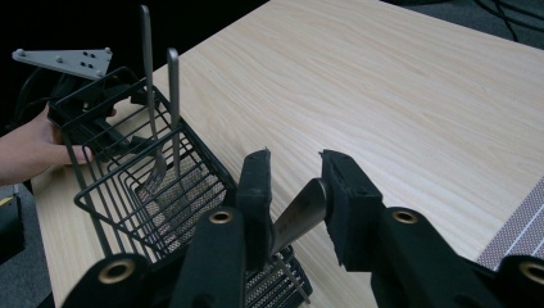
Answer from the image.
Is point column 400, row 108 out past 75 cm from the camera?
no

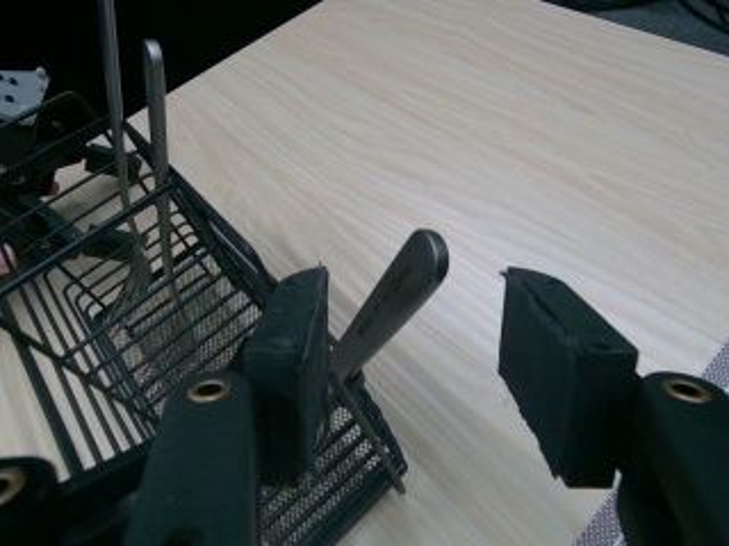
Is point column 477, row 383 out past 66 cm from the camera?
no

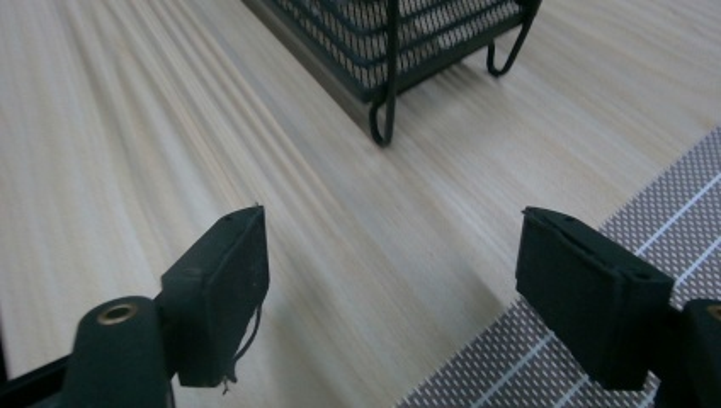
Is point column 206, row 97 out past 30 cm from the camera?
no

